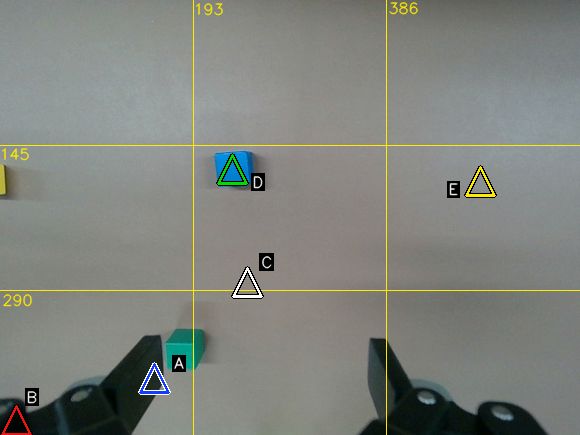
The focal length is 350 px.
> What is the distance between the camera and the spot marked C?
~0.607 metres
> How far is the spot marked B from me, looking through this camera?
~0.097 metres
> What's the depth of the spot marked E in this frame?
~0.563 metres
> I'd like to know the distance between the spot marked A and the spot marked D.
~0.402 metres
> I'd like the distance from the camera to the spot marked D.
~0.522 metres
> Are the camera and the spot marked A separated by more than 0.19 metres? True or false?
false
